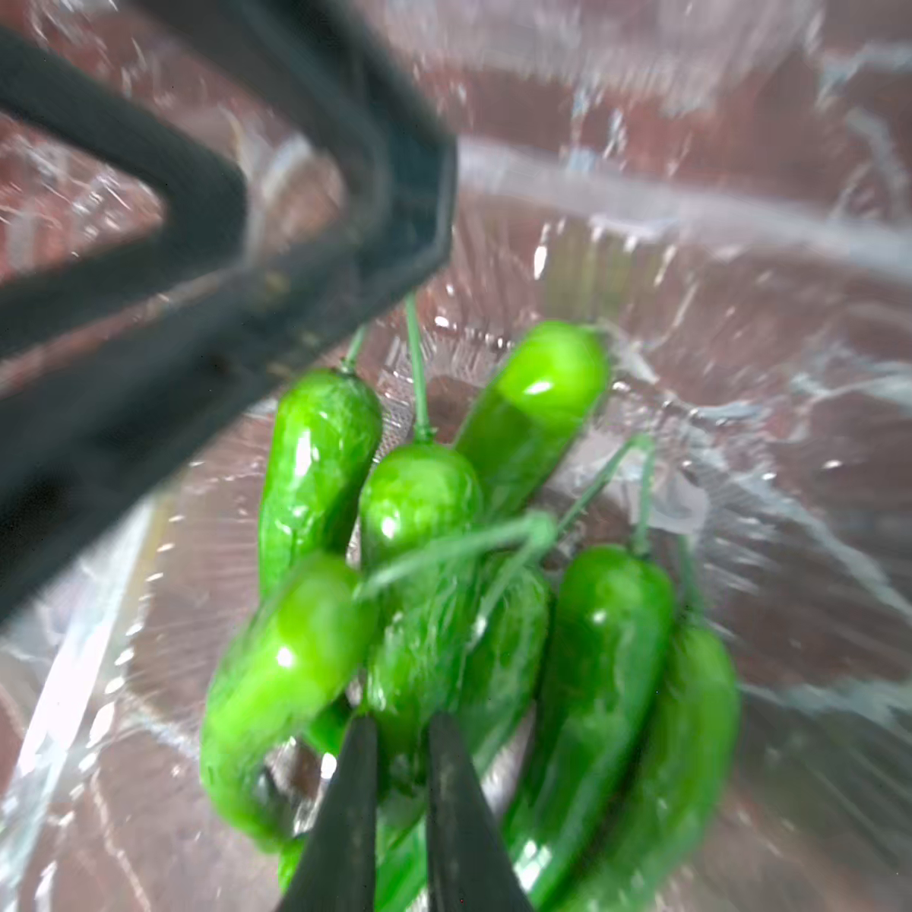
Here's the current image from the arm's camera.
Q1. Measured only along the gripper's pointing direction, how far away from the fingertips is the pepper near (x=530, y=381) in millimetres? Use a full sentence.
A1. Moving straight along its axis, the tool tip reaches the level of the pepper near (x=530, y=381) after 45 mm.

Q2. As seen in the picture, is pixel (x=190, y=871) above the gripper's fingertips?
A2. No.

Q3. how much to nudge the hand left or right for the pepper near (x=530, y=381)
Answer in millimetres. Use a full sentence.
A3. Seen from the wrist camera, the pepper near (x=530, y=381) is offset from the fingertips by 28 mm to the right.

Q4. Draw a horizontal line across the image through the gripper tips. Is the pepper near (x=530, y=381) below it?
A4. No.

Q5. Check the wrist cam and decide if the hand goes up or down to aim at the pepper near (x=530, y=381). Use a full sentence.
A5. In the gripper's camera frame, the direction toward the pepper near (x=530, y=381) is up.

